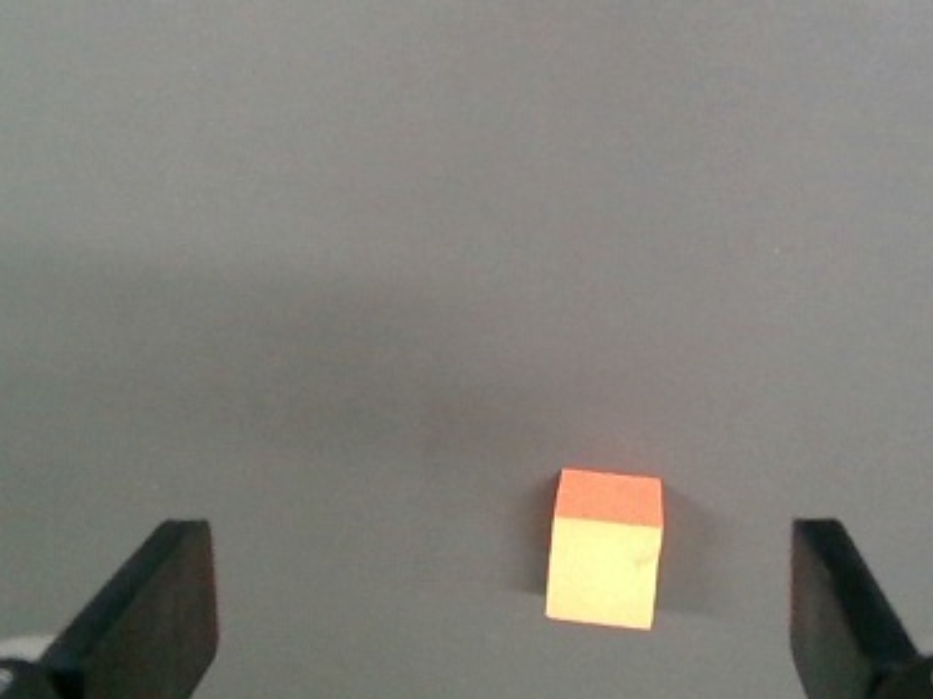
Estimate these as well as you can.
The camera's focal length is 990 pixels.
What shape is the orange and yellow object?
A cube
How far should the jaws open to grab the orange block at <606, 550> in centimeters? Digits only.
6.1
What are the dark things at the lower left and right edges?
Gripper fingers
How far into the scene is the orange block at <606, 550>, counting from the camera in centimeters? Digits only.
54.8
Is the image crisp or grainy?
The image is somewhat grainy and soft.
